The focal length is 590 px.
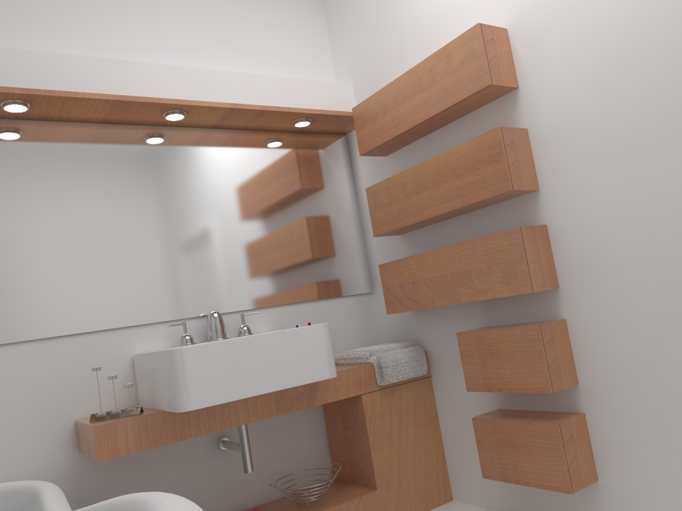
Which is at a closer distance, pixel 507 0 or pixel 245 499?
pixel 507 0

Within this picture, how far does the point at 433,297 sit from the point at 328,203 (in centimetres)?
87

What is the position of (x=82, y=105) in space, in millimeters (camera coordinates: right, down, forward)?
(-1025, -595, 2340)

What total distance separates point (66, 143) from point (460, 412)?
6.82ft

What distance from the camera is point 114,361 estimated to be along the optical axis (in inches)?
95.3

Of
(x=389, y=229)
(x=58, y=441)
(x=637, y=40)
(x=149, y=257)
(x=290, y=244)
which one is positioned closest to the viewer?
(x=637, y=40)

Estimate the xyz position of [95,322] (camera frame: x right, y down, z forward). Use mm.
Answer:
(-997, 272, 2400)

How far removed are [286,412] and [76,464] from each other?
0.83 meters

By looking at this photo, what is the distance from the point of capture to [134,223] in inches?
101

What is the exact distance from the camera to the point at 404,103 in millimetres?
2615

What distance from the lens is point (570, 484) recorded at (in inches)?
81.3

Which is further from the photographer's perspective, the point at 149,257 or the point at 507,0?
the point at 149,257

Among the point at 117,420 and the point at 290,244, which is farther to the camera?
the point at 290,244

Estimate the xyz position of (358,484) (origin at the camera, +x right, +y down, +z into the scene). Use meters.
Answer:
(0.08, 1.05, 2.69)

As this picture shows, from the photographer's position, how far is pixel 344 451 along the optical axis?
2.77 meters

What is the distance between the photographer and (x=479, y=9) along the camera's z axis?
7.98ft

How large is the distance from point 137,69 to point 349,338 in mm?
1622

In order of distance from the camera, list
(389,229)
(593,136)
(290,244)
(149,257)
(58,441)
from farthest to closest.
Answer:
(290,244), (389,229), (149,257), (58,441), (593,136)

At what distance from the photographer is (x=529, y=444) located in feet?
7.18

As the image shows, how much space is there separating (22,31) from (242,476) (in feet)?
6.94

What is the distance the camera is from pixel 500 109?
2.38 metres

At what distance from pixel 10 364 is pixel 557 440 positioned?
6.65ft

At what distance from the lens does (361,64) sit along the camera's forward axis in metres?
3.12
